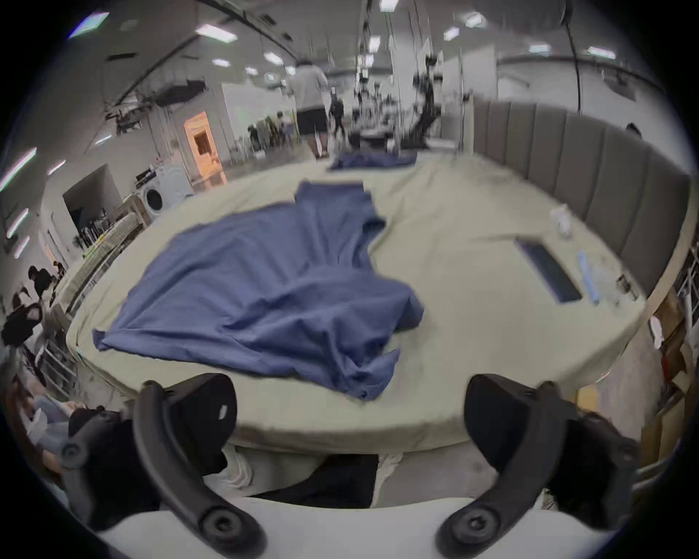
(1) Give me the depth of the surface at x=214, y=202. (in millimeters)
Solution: 700 mm
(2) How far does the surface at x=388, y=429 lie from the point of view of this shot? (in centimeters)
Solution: 14.7 cm
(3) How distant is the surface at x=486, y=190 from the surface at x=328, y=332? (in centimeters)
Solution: 61.8 cm
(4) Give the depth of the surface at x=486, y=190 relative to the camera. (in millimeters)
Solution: 490 mm
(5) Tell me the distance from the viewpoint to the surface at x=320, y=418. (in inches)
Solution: 6.1 in
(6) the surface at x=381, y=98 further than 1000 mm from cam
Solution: yes
